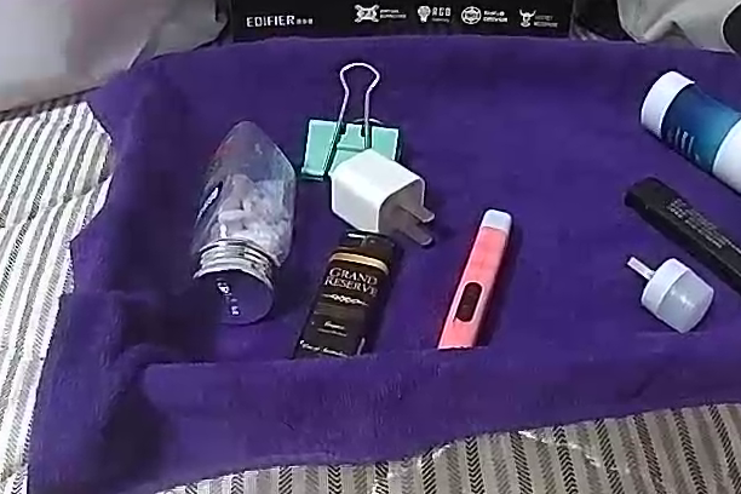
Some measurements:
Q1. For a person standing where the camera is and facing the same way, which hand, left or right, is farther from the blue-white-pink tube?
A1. left

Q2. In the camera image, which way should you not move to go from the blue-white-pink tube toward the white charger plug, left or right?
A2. right

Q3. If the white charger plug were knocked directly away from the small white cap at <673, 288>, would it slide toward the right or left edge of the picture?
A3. left

